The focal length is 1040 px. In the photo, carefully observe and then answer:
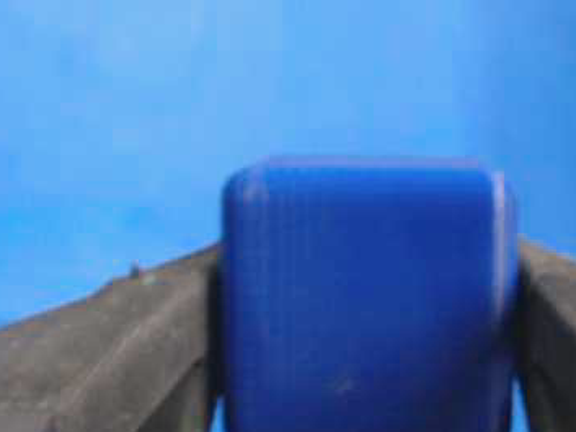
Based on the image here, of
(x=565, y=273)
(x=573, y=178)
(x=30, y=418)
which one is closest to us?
(x=30, y=418)

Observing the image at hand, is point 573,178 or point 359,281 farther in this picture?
point 573,178

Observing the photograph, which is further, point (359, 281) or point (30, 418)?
point (359, 281)

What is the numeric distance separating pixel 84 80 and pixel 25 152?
0.148 ft

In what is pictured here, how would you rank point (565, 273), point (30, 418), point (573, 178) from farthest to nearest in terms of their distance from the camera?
point (573, 178), point (565, 273), point (30, 418)

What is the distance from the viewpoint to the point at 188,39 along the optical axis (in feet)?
1.662

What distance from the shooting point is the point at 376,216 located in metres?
0.146

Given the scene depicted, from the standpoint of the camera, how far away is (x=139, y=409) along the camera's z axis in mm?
125

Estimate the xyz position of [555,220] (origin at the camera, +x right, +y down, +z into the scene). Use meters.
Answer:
(0.120, 0.002, 0.460)

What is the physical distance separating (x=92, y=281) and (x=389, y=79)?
167 mm

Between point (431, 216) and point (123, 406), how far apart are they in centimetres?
5.2

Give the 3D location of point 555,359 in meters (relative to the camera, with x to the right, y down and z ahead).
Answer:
(0.034, 0.018, 0.131)

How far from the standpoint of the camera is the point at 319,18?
510 millimetres

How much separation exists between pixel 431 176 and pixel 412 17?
37.8 cm

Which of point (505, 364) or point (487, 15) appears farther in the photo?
point (487, 15)

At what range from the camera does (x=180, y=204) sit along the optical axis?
0.469m

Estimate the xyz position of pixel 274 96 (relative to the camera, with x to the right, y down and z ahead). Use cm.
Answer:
(-0.6, -5.6, 49.2)

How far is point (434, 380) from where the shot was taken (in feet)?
0.475

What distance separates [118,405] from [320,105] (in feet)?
1.255

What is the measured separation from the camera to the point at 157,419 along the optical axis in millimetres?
139

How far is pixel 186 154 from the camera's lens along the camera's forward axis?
480 mm

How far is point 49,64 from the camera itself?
1.647 ft
